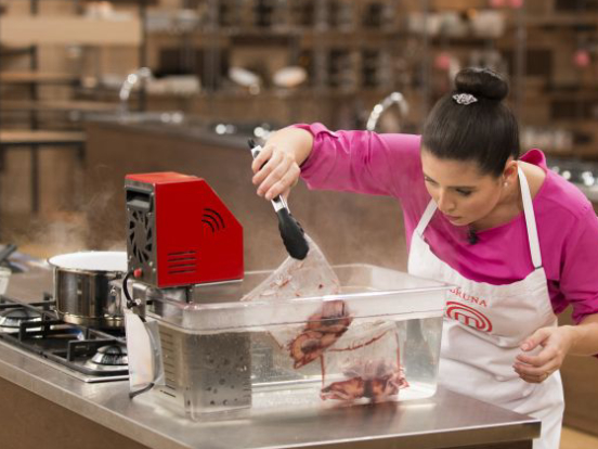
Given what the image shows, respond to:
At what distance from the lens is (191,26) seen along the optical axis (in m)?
12.8

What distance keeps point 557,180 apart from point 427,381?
0.60 m

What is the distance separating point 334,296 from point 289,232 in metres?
0.17

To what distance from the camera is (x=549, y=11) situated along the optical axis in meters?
14.8

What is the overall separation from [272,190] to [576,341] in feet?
1.98

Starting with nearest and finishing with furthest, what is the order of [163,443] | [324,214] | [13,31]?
1. [163,443]
2. [324,214]
3. [13,31]

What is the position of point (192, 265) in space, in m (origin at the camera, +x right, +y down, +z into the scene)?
(-0.16, 0.06, 2.67)

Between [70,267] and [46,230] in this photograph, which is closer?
[70,267]

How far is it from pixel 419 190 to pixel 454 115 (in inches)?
14.7

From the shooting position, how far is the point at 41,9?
43.7ft

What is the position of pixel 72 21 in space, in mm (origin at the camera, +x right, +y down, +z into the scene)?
(-1536, -1375, 11955)

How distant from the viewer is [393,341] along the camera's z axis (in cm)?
270

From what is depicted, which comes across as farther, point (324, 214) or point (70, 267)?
point (324, 214)

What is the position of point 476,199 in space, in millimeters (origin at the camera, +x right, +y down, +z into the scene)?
(298, -43, 2961)

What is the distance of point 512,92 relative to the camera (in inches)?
569

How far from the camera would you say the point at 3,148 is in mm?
12414

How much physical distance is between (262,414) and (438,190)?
58cm

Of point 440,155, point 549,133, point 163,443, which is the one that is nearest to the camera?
point 163,443

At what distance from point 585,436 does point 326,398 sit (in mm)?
3790

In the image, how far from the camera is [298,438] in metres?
2.45

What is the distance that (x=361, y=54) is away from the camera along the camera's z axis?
1399 cm

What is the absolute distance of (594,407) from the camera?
627cm
